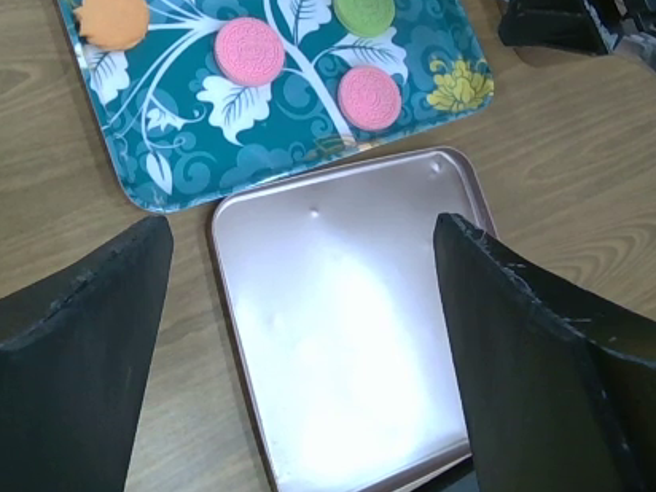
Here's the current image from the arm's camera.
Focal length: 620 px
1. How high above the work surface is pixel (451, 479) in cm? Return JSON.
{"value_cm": 0.0}
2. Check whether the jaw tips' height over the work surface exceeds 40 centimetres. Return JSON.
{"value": false}
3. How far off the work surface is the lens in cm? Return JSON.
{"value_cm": 35.2}
